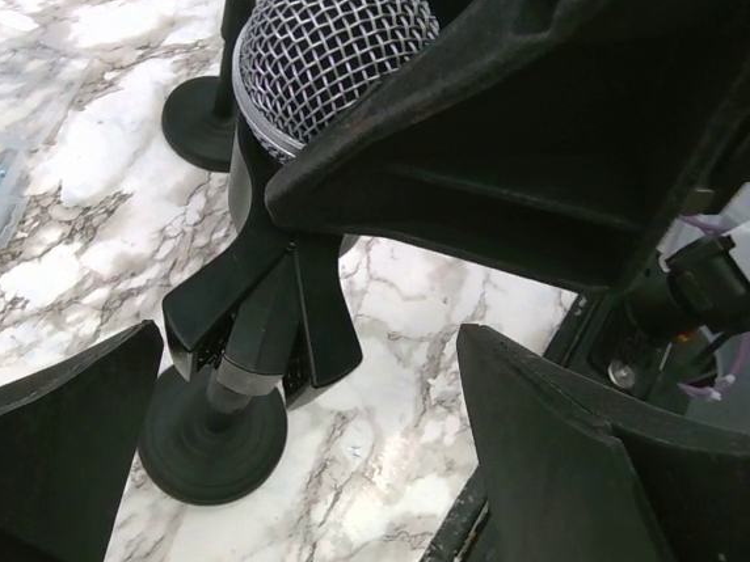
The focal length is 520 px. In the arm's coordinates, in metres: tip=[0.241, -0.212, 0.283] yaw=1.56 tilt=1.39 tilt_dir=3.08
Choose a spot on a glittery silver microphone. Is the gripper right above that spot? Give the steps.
Glittery silver microphone: at (340, 20)
Where the gripper would land: (311, 339)
Gap right in the picture: about -0.011 m (measured parallel to the ground, though from here the point appears right of the landing spot)
Gap up in the picture: about 0.045 m
Picture right, in the arm's axes = (cos(yaw), sin(yaw)) = (cos(1.56), sin(1.56)) = (0.011, 1.000)
Picture up, in the arm's axes = (-sin(yaw), cos(yaw)) = (-1.000, 0.011)
Move = gap right * picture right + gap up * picture up = -0.011 * (0.011, 1.000) + 0.045 * (-1.000, 0.011) = (-0.045, -0.011) m
Target = tip + move = (0.241, -0.212) + (-0.045, -0.011) = (0.196, -0.223) m
Length of the move = sqrt((-0.045)^2 + (-0.011)^2) = 0.046 m
Lined up (within 0.02 m)? 0.046 >= 0.02, so no
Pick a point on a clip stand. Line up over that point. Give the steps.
Clip stand: at (258, 320)
Where the gripper would land: (311, 339)
Gap right in the picture: about -0.018 m
Gap up in the picture: about -0.005 m (measured parallel to the ground, though from here the point appears above the landing spot)
Picture right, in the arm's axes = (cos(yaw), sin(yaw)) = (cos(1.56), sin(1.56)) = (0.011, 1.000)
Picture up, in the arm's axes = (-sin(yaw), cos(yaw)) = (-1.000, 0.011)
Move = gap right * picture right + gap up * picture up = -0.018 * (0.011, 1.000) + (-0.005) * (-1.000, 0.011) = (0.005, -0.018) m
Target = tip + move = (0.241, -0.212) + (0.005, -0.018) = (0.246, -0.230) m
Length of the move = sqrt(0.005^2 + (-0.018)^2) = 0.019 m
Lined up before moving (within 0.02 m)? 0.019 < 0.02, so yes
